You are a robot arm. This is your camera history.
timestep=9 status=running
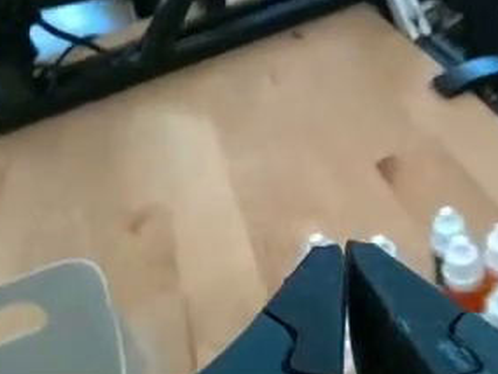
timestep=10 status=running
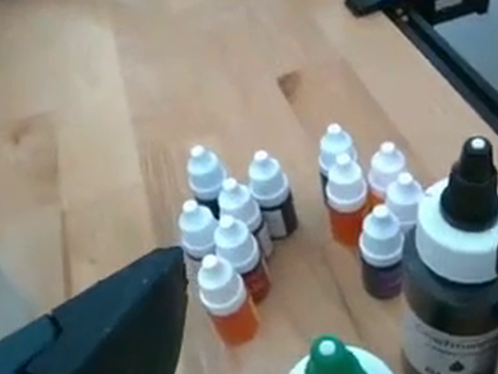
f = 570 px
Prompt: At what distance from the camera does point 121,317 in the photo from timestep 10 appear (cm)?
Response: 7.7cm

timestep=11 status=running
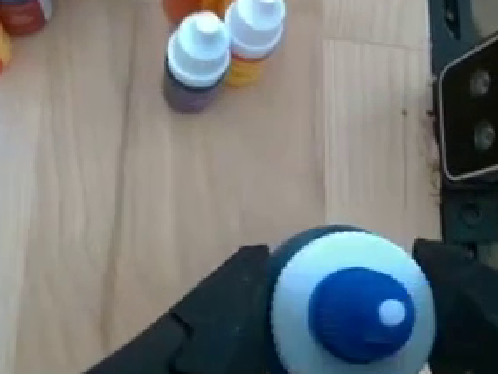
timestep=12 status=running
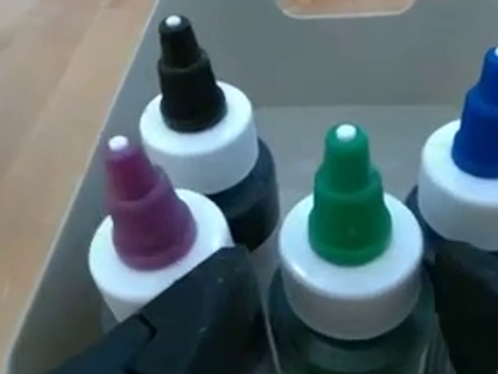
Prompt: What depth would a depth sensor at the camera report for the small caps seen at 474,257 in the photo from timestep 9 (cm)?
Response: 24.3cm

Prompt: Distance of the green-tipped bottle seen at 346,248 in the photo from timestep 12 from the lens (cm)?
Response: 9.8cm

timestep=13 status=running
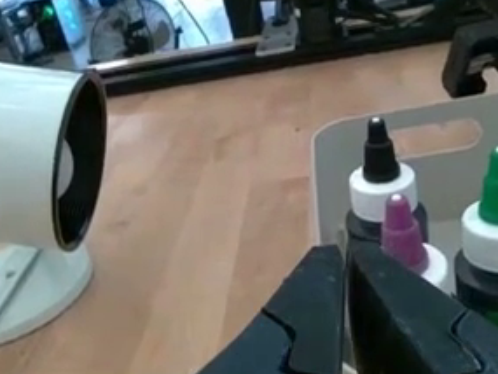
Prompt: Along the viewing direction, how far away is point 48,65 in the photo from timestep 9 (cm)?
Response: 60.5cm

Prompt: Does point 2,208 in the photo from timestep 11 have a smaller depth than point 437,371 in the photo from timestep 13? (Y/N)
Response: N

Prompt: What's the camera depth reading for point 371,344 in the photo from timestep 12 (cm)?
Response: 10.8cm

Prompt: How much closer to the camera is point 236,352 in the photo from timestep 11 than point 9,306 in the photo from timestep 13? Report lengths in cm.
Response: 29.9cm

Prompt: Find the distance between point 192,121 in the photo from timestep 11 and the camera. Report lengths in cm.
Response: 19.0cm

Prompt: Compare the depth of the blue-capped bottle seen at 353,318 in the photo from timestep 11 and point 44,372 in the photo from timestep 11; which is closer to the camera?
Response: The blue-capped bottle seen at 353,318 in the photo from timestep 11

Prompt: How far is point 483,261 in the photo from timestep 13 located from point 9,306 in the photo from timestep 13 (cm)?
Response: 29.6cm

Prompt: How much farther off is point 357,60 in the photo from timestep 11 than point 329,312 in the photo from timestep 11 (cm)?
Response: 12.2cm

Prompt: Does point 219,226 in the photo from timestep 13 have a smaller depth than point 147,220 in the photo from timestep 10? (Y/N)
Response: N

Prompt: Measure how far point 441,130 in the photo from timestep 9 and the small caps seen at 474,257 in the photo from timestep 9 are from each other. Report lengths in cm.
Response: 15.8cm

